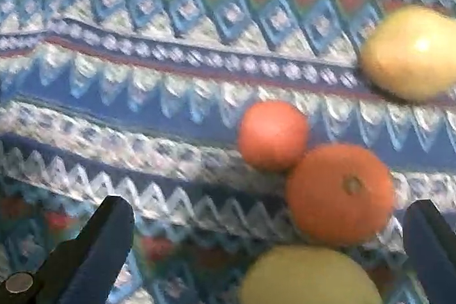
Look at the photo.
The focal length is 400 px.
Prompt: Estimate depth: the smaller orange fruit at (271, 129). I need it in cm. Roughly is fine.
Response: It's roughly 24 cm from the lens.

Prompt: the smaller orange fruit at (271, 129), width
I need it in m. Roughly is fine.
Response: The smaller orange fruit at (271, 129): about 0.04 m.

